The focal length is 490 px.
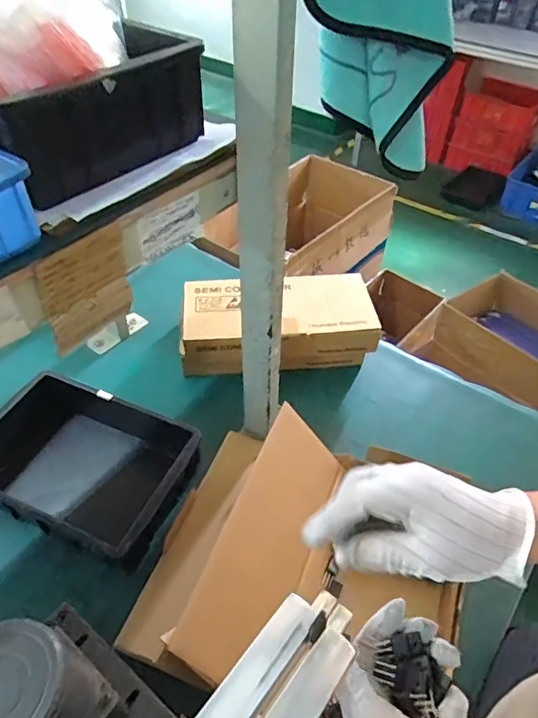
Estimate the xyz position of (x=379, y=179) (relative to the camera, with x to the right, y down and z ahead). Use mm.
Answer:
(374, -607, 1669)

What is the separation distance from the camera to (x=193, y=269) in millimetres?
1105

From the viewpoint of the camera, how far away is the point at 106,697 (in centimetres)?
35.0

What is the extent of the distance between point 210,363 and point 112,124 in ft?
1.560

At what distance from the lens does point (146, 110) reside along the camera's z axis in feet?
1.425

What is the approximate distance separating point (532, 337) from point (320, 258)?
24.88 inches

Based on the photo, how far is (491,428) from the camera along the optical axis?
0.836 metres

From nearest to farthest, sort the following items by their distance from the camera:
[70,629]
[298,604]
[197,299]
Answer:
1. [298,604]
2. [70,629]
3. [197,299]

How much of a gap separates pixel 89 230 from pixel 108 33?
0.187 meters

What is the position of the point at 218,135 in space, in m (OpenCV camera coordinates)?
(-0.050, -0.224, 0.500)

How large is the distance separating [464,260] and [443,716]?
2545 mm

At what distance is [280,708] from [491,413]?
67.9 cm

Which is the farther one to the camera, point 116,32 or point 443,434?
point 443,434

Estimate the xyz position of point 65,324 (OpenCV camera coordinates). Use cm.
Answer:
(-17.4, -3.0, 42.6)

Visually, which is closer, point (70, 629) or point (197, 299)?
point (70, 629)

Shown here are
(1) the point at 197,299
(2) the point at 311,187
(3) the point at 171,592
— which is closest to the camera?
(3) the point at 171,592

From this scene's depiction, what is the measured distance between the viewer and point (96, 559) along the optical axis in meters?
0.687

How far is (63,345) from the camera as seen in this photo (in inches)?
17.32

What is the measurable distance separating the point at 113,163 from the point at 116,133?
24 millimetres

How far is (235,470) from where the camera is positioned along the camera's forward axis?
2.381 feet

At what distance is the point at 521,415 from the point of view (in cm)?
83.1

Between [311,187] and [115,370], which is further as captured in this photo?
[311,187]

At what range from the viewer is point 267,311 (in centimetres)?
60.7
